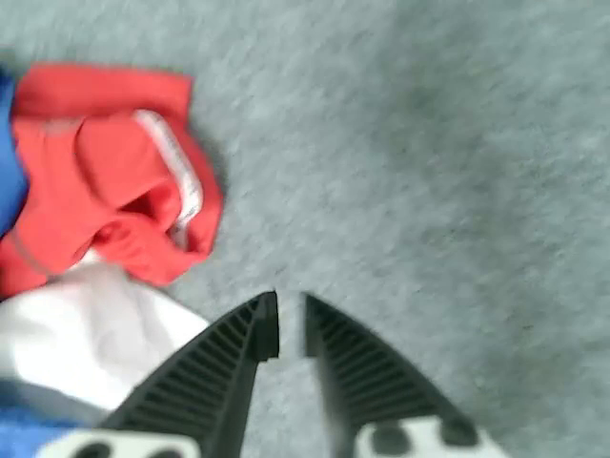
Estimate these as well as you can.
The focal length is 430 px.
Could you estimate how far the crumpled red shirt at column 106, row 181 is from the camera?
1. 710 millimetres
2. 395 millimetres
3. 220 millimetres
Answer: 3
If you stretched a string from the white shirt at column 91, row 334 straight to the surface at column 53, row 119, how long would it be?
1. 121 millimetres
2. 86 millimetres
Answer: 1
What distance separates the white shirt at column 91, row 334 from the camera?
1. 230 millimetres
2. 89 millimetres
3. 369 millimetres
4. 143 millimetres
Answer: 1
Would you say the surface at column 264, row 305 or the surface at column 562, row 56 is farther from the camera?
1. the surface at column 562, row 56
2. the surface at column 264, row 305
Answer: 1
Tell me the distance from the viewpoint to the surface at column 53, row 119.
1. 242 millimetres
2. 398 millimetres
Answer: 1
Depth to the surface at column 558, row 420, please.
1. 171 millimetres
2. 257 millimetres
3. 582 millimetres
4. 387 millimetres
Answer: 2
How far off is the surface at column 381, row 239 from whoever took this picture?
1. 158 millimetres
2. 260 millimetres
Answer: 2
